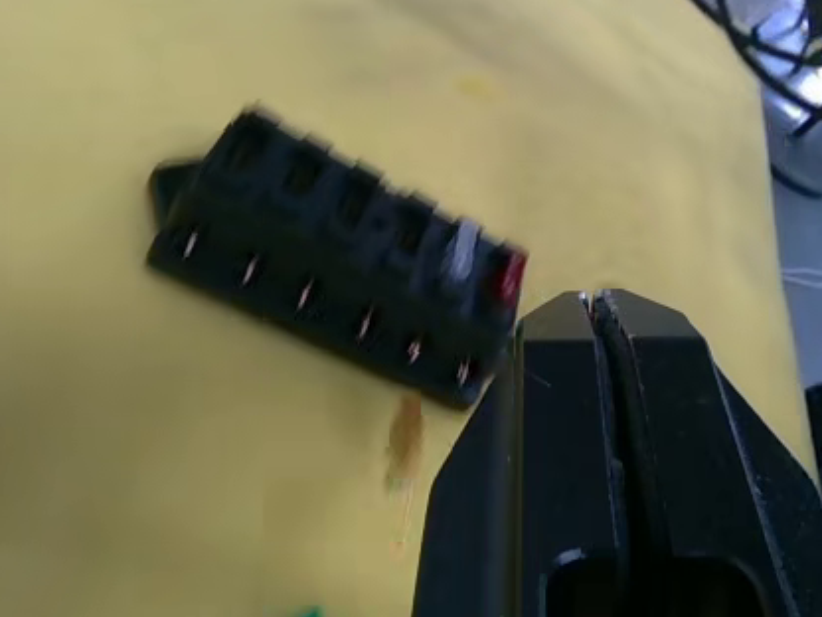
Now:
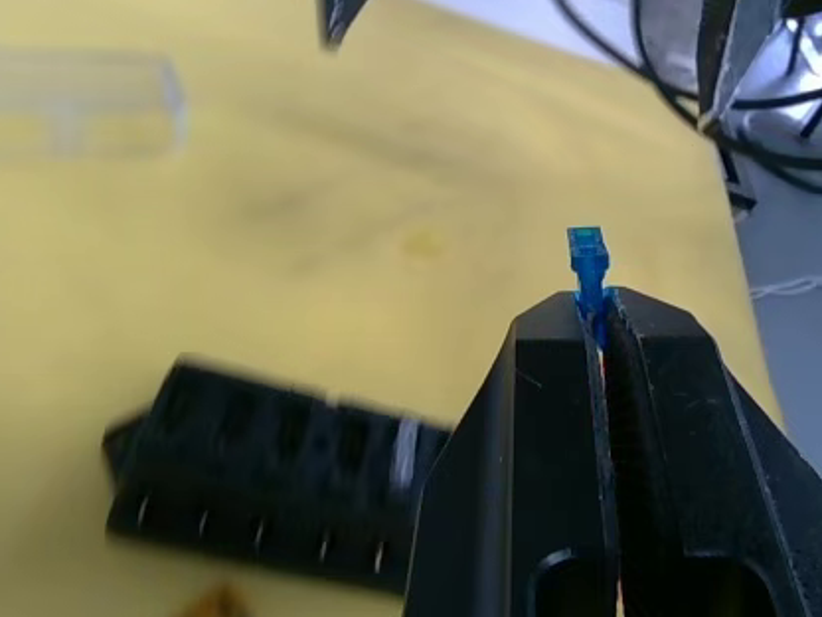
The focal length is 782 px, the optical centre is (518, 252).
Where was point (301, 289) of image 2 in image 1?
[356, 96]
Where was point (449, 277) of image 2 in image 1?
[499, 125]
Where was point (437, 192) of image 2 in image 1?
[495, 46]
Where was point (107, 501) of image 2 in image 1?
[149, 236]
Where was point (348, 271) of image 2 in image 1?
[404, 93]
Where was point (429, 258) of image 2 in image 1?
[482, 102]
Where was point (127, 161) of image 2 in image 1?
out of view
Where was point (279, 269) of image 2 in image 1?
[337, 72]
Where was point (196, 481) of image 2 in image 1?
[254, 225]
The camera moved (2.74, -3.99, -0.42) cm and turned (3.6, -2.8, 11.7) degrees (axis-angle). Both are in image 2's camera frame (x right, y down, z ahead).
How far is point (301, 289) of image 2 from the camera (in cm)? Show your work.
Match in image 1: (356, 96)
Lens distortion: small
Without the rotation = (356, 96) rotated by (-3.6, 2.8, -11.7) degrees = (374, 179)
Disparity in y = 179 − 289 = -110 px
Pixels from centre = 179 − 252 = -73 px
Depth = (focal length × move down − pixels from centre × move ahead) / disparity = (782 × (-3.99) − (-73) × (-0.42)) / (-110) = (-3120.18 − 30.66) / (-110) = -3150.84 / (-110) = 28.6 cm
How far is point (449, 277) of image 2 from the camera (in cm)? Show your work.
Match in image 1: (499, 125)
Lens distortion: small
Without the rotation = (499, 125) rotated by (-3.6, 2.8, -11.7) degrees = (517, 177)
Disparity in y = 177 − 277 = -100 px
Pixels from centre = 177 − 252 = -75 px
Depth = (focal length × move down − pixels from centre × move ahead) / disparity = (782 × (-3.99) − (-75) × (-0.42)) / (-100) = (-3120.18 − 31.5) / (-100) = -3151.68 / (-100) = 31.5 cm
